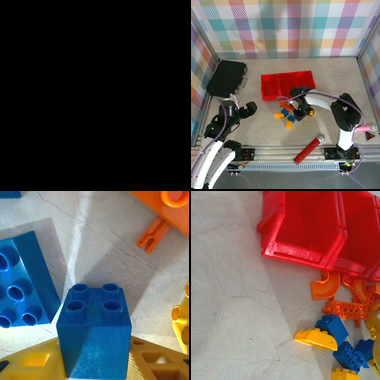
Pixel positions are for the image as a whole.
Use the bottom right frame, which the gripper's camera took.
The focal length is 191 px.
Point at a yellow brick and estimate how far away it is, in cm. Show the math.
Position in the image: (316, 338)
Endpoints: (298, 331), (336, 344)
Size in pixels = sqrt((336 - 298)**2 + (344 - 331)**2) = 40 px
Physical size ~ 6.4 cm
Depth = focal length * physical size / size in pixels = 191 * 6.4 / 40 = 30.6 cm
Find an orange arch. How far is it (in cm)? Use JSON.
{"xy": [326, 286], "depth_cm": 35.0}
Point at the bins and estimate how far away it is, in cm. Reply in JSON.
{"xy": [338, 229], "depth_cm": 30.7}
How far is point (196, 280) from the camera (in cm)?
24.9
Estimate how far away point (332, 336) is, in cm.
30.1
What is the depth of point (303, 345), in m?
0.304
